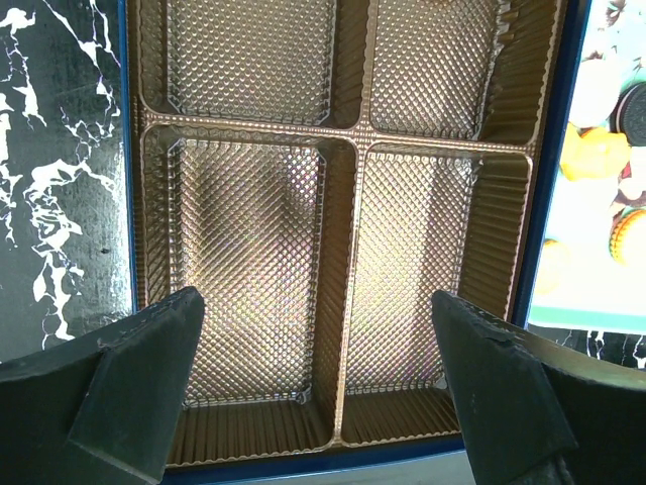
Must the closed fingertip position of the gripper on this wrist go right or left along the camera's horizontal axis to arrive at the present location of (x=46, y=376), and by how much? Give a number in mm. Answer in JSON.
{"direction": "left", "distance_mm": 46}

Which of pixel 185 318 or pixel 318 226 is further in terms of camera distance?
pixel 318 226

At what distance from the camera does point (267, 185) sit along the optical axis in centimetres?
22.9

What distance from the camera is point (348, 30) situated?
0.668 feet

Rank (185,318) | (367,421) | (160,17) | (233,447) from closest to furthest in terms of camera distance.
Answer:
(185,318) < (160,17) < (233,447) < (367,421)

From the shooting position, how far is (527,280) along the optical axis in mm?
224

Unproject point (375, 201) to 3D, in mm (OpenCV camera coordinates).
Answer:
(32, -28, 246)

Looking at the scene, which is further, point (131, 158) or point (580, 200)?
point (580, 200)

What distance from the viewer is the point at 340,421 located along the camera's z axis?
224 millimetres

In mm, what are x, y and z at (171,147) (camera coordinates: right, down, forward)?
(-82, -53, 210)

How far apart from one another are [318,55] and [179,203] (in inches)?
4.48

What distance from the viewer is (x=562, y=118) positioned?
0.658ft

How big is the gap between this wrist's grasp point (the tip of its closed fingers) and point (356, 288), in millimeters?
110

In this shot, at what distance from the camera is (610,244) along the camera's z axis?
12.52 inches

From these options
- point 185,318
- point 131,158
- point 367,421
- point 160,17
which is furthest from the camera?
point 367,421

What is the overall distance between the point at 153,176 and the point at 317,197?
3.62 inches

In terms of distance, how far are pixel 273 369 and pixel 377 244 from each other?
106 mm

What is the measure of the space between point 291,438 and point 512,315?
14.9 cm

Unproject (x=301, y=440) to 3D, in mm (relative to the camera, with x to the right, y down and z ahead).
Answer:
(-14, 113, 228)

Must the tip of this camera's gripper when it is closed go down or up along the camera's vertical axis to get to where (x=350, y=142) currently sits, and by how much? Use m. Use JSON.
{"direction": "up", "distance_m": 0.069}

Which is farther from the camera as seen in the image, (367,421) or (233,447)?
(367,421)

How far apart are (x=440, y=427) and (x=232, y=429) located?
128 mm

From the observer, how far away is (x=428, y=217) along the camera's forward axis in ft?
0.844

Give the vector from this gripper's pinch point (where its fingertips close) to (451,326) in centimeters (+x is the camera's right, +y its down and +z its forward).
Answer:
(4.4, 0.7, -1.9)

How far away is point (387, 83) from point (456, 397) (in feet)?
0.588

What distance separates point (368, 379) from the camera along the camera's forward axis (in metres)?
0.275

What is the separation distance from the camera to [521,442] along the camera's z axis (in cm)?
8.4
